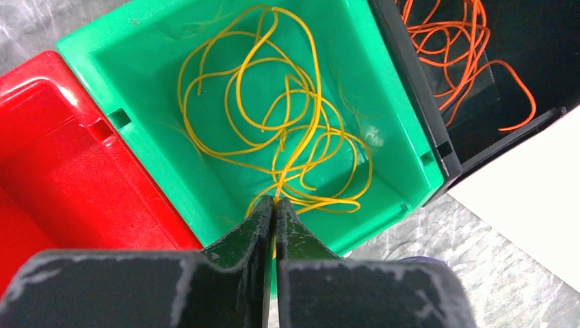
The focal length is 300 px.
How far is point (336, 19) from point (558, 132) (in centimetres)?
24.3

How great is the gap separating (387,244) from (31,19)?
0.957 ft

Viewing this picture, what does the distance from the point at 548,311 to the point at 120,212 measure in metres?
0.413

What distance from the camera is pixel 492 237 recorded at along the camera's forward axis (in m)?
0.268

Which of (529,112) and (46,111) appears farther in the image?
(529,112)

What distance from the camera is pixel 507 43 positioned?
0.202m

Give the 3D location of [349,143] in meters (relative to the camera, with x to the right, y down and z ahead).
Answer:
(0.045, -0.016, 0.219)

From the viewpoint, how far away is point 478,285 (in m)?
0.278

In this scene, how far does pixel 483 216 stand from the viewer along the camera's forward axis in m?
0.259

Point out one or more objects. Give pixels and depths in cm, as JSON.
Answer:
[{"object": "black bin", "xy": [410, 89], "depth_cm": 13.9}, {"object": "red bin", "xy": [61, 171], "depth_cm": 19.3}, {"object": "green bin", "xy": [137, 89], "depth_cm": 14.2}]

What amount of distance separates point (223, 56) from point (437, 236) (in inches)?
8.95

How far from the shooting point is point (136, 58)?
141 mm

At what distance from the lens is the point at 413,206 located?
7.24 inches

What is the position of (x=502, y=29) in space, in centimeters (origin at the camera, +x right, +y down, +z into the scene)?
(14.6, -9.4, 20.0)

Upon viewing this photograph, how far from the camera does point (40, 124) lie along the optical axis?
0.158m

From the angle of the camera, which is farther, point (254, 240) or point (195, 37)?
point (195, 37)

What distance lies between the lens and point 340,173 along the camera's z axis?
0.224m

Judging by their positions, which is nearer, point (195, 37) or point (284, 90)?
point (195, 37)
